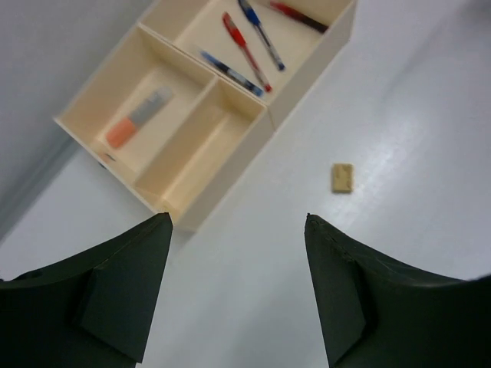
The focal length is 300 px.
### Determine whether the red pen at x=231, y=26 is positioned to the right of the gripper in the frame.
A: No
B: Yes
A

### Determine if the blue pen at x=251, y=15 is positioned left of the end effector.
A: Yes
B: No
B

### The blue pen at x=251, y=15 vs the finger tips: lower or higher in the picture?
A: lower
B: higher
B

